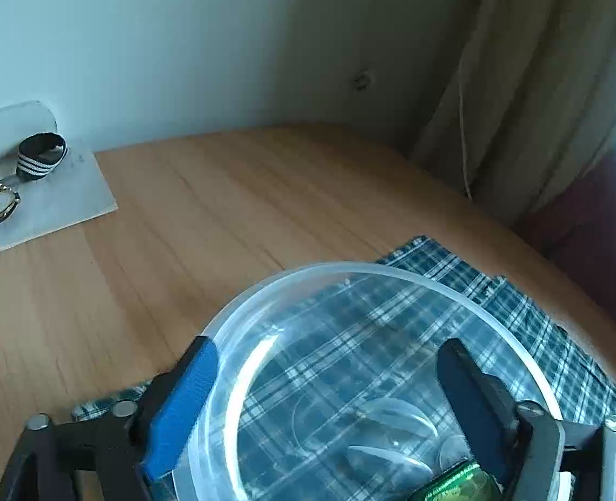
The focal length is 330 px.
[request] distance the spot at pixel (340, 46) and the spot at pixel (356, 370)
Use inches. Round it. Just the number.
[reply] 19
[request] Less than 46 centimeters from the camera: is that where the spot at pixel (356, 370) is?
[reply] Yes.
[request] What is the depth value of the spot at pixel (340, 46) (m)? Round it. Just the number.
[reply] 0.45
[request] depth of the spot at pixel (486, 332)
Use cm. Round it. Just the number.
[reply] 21
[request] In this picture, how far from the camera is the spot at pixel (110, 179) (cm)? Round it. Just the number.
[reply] 27
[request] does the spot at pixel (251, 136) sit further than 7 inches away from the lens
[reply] Yes.
